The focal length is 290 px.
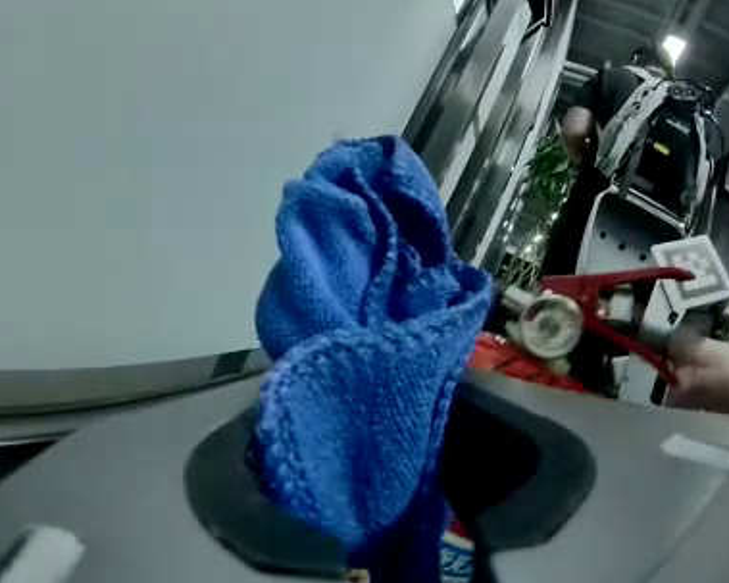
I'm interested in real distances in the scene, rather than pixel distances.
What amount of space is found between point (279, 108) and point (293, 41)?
0.197 feet

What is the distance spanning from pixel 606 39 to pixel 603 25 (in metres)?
0.188

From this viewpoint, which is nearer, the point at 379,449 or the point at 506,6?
the point at 379,449

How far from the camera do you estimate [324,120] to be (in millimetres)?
264

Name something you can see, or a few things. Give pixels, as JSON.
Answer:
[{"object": "bunched blue knitted cloth", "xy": [364, 353]}]

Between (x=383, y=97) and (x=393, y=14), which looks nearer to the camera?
(x=393, y=14)

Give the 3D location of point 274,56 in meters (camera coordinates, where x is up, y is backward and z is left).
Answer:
(0.183, -0.179, 0.077)

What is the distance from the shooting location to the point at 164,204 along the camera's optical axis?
185 millimetres

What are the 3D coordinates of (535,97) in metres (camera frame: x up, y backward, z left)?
(0.936, -1.085, -0.862)

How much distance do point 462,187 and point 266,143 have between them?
0.476 meters

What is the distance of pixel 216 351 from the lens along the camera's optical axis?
1.055ft

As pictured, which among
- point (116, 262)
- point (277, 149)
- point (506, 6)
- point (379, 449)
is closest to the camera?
point (379, 449)

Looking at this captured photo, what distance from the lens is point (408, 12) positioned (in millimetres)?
256

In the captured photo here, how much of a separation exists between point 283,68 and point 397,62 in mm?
192

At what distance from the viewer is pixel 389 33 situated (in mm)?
257

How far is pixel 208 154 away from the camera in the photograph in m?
0.191

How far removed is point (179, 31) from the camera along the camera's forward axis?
118 millimetres

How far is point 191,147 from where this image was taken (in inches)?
6.94
